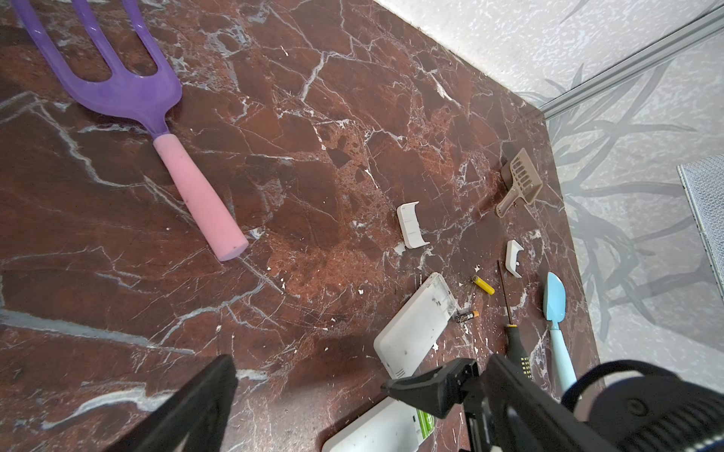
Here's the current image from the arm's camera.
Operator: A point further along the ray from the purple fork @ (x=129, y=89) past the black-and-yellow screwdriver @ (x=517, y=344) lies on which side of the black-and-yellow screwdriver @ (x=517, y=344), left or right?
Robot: Right.
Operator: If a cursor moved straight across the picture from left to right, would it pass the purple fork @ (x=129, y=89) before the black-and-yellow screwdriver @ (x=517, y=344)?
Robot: Yes.
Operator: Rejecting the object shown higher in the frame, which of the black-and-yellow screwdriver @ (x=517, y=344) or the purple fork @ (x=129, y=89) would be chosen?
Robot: The black-and-yellow screwdriver.
